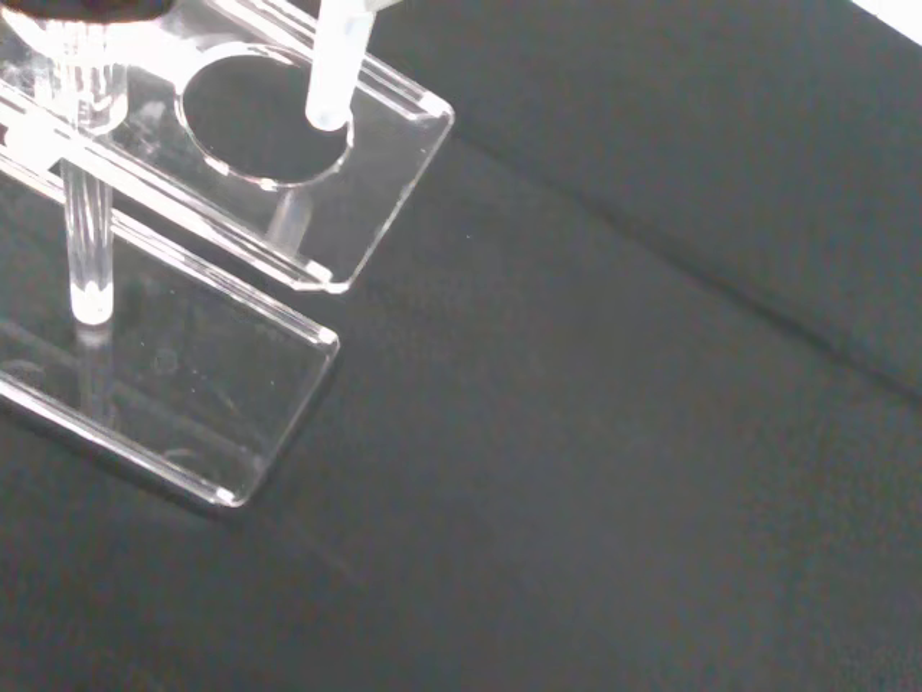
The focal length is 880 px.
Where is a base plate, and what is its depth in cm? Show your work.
Position in the image: (199, 378)
Opposite edges: (67, 430), (172, 244)
Apparent size = √((172 - 67)² + (430 - 244)²) = 214 px
True size ≈ 9.9 cm
Depth = focal length · true size / apparent size = 880 · 9.9 / 214 = 40.7 cm
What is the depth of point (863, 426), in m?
0.521
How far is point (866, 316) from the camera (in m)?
0.560
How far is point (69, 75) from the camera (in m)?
0.222
